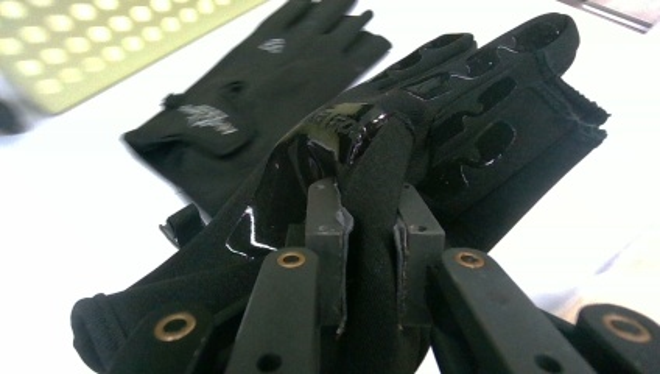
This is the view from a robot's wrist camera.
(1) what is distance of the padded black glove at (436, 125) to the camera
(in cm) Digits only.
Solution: 12.0
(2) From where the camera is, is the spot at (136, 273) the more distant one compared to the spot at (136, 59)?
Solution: No
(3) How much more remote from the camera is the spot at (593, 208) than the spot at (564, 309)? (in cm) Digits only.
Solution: 2.4
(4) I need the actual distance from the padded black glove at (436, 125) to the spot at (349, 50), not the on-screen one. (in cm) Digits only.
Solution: 14.1
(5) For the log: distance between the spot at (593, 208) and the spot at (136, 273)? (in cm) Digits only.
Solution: 24.5
